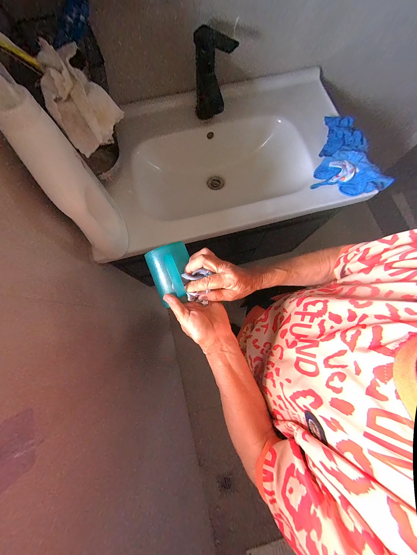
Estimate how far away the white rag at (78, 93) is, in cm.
34.6
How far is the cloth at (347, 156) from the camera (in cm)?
50.7
